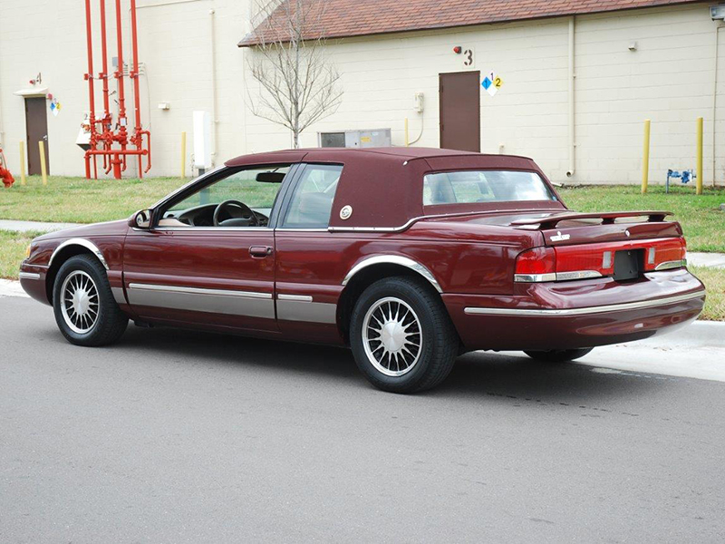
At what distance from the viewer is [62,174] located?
103 ft

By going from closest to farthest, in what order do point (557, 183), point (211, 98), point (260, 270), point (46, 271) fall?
point (260, 270) → point (46, 271) → point (557, 183) → point (211, 98)

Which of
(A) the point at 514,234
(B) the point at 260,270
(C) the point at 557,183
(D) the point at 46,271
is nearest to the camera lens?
(A) the point at 514,234

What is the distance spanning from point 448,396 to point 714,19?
51.2 feet

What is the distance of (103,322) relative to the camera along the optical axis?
7.81m

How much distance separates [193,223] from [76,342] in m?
1.34

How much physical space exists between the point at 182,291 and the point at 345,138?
1780 cm

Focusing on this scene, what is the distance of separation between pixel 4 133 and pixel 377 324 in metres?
29.2

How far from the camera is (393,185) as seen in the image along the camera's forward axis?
6.48 meters

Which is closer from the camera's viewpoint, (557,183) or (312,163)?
(312,163)

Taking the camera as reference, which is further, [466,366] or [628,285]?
[466,366]

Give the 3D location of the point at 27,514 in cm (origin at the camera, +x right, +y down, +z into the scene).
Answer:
(-139, 101, 427)

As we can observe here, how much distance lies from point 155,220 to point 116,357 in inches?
41.5

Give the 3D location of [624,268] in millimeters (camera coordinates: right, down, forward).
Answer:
(1565, -19, 6121)

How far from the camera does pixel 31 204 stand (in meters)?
20.7

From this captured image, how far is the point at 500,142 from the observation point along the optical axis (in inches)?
899

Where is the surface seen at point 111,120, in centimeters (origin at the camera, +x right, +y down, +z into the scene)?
(-698, -421, 2850)

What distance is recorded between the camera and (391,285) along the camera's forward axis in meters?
6.24

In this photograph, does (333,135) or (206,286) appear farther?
(333,135)

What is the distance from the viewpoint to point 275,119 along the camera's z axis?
2631 centimetres

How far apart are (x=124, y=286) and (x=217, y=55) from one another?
816 inches

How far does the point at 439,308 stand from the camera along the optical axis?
6090mm

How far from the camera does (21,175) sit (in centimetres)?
2927
